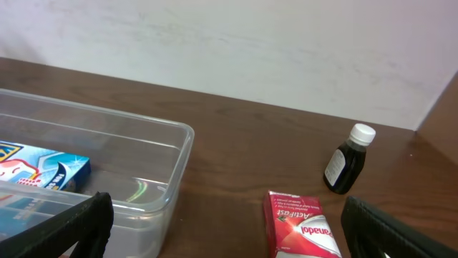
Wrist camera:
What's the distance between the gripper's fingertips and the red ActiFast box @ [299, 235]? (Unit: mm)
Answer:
roughly 188 mm
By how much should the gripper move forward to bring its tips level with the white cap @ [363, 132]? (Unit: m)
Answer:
roughly 0.224 m
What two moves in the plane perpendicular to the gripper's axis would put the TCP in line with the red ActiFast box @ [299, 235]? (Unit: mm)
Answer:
77 mm to the right, then 136 mm down
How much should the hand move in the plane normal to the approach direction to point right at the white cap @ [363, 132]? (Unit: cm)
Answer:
19.1 cm to the right, then 7.1 cm down
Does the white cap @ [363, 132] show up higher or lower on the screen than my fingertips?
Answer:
higher
